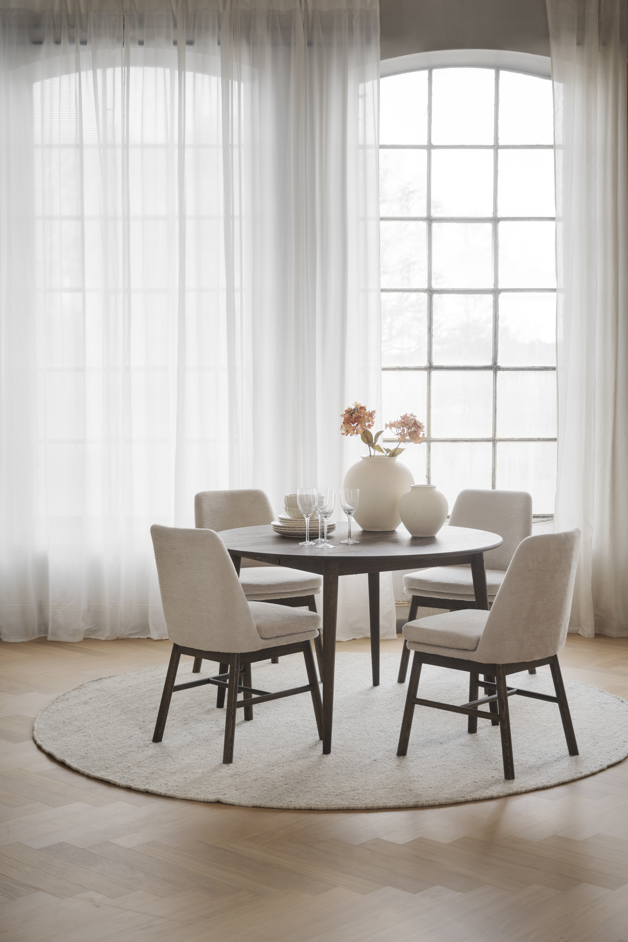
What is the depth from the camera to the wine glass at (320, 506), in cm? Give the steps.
Opposite edges: (322, 488), (322, 546)
True size parallel to the image plane ≈ 23.4 cm
Size in pixels = 546 - 488 = 58 px
Focal length ≈ 1330 px
Depth = focal length × true size / size in pixels = 1330 × 23.4 / 58 = 536.6 cm
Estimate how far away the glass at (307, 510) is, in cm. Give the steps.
Opposite edges: (306, 487), (308, 546)
True size parallel to the image plane ≈ 23.0 cm
Size in pixels = √((308 - 306)² + (546 - 487)²) = 59 px
Depth = focal length × true size / size in pixels = 1330 × 23.0 / 59 = 518.5 cm
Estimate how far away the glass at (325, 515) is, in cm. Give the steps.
Opposite edges: (327, 489), (327, 547)
True size parallel to the image plane ≈ 22.3 cm
Size in pixels = 547 - 489 = 58 px
Depth = focal length × true size / size in pixels = 1330 × 22.3 / 58 = 511.4 cm
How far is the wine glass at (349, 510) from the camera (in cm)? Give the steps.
Opposite edges: (349, 488), (349, 544)
True size parallel to the image plane ≈ 21.9 cm
Size in pixels = 544 - 488 = 56 px
Depth = focal length × true size / size in pixels = 1330 × 21.9 / 56 = 520.1 cm
